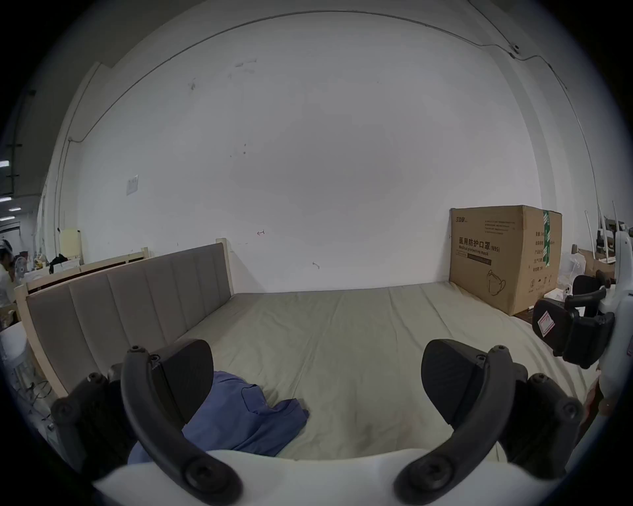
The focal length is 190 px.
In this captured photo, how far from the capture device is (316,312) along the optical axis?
86.3 cm

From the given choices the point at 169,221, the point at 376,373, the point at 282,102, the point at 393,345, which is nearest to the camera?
the point at 376,373

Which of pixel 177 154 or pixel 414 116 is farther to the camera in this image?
pixel 177 154

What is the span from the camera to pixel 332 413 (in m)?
0.323

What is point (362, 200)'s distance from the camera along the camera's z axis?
1.071 m

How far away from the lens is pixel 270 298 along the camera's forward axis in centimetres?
107.9

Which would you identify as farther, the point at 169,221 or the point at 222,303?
the point at 169,221

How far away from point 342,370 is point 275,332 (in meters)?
0.331

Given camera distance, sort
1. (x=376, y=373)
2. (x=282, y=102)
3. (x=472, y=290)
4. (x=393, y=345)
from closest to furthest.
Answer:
1. (x=376, y=373)
2. (x=393, y=345)
3. (x=472, y=290)
4. (x=282, y=102)

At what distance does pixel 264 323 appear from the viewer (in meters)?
0.786

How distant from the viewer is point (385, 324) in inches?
27.28

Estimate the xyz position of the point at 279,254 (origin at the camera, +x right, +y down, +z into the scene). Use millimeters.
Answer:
(-232, 3, 1156)

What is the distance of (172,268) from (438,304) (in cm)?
124.4

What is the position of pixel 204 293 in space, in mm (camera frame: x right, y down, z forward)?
(-591, 207, 859)

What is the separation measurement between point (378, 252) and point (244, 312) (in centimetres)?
84.5

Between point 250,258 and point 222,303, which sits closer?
point 222,303

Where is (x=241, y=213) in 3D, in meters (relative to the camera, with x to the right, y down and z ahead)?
(-0.486, -0.259, 1.126)

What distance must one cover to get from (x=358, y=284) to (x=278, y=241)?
1.869 ft

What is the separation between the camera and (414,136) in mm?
961

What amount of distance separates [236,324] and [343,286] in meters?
0.671

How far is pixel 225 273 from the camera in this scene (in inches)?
43.89

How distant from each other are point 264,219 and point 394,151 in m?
0.921

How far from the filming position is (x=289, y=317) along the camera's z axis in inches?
32.67
